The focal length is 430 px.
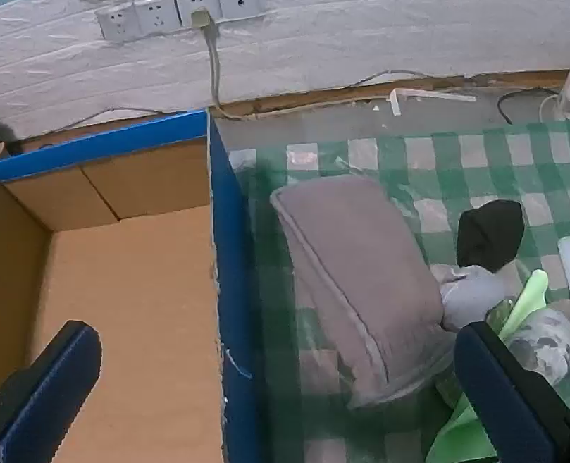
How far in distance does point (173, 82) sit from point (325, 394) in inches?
31.96

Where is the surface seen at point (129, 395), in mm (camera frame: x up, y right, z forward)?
(-133, -123, 313)

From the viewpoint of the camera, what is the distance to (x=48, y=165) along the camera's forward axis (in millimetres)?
326

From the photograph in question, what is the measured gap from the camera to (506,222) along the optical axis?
0.333 m

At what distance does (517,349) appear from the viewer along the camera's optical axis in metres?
0.264

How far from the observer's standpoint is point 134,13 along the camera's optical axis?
2.462 feet

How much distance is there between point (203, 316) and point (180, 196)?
0.111m

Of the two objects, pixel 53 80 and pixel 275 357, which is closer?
pixel 275 357

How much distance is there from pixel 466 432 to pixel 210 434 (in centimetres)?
18.1

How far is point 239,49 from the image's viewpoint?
0.863 meters

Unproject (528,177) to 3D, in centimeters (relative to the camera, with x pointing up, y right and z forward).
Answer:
(5.3, 25.6, 40.0)

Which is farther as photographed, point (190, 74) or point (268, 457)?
point (190, 74)

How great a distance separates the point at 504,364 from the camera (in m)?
0.086

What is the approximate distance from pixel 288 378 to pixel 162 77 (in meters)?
0.795

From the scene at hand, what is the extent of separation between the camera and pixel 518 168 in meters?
0.403

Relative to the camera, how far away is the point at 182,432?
0.294 metres

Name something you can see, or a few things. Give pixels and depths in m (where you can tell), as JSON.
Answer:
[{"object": "blue cardboard box", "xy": [232, 287]}, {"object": "folded grey garment", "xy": [361, 287], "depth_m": 0.299}]

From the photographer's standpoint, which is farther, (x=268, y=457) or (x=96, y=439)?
(x=96, y=439)
